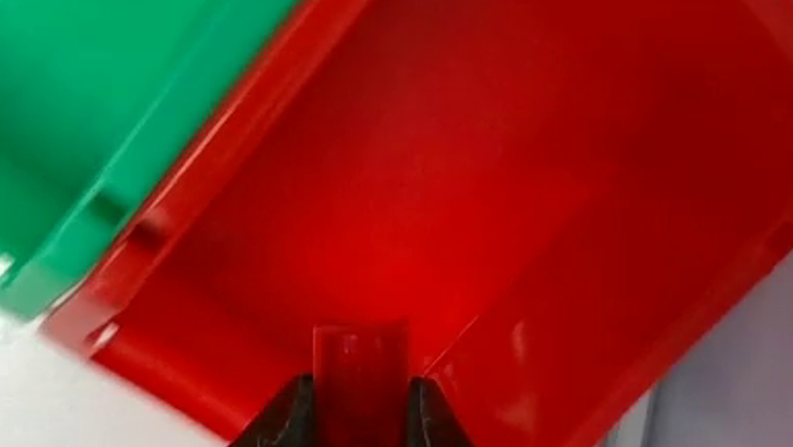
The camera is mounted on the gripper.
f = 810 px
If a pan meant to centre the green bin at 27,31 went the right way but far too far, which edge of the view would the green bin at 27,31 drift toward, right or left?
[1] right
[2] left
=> [1]
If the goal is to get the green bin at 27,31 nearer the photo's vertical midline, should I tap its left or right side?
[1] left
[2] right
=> [1]
